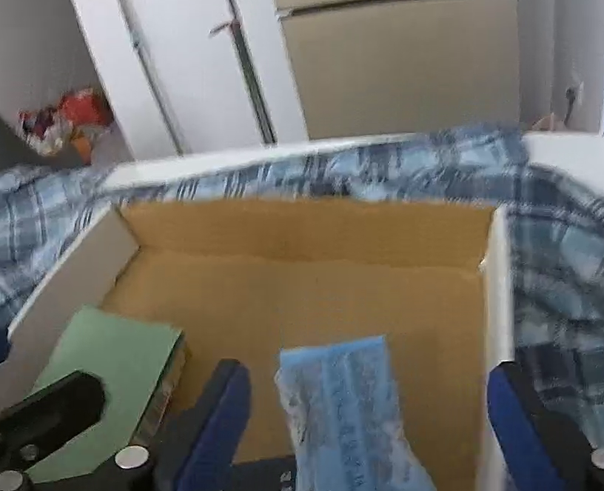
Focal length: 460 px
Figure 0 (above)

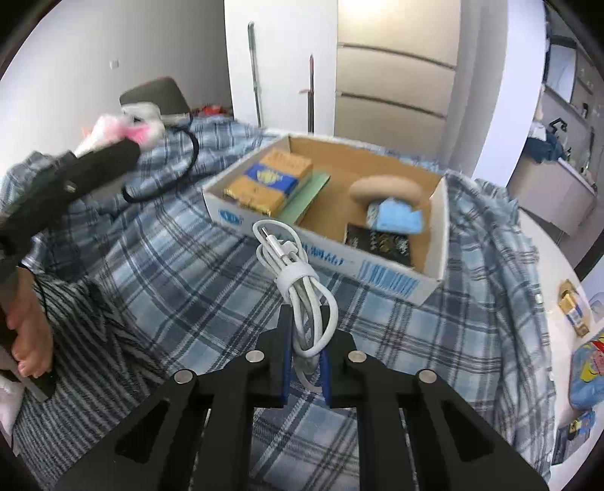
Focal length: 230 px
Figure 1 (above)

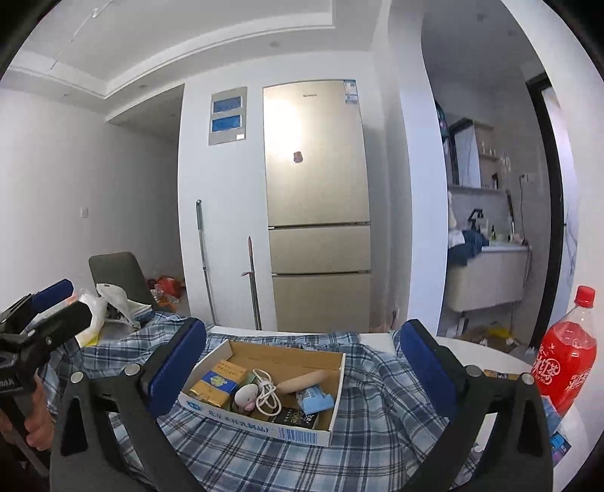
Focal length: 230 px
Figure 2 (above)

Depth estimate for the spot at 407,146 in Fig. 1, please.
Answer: 93.0 cm.
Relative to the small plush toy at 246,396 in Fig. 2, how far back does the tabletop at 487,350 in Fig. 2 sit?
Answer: 8.3 cm.
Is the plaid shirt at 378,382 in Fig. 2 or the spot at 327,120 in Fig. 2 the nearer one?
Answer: The plaid shirt at 378,382 in Fig. 2.
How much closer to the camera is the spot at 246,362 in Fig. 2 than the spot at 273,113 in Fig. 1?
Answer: 110.9 cm.
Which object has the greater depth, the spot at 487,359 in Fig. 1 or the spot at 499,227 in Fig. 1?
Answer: The spot at 499,227 in Fig. 1.
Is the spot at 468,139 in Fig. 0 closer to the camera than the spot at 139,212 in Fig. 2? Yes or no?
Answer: Yes.
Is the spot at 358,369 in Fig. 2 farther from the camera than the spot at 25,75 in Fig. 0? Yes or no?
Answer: No.
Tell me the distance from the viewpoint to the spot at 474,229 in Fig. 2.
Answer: 147.6 cm.
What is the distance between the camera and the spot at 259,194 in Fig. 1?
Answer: 20.5 cm.
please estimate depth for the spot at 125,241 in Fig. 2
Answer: 234.4 cm.
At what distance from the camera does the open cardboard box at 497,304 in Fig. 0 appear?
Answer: 16.6 cm.
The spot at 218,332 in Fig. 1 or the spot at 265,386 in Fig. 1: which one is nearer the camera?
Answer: The spot at 265,386 in Fig. 1.
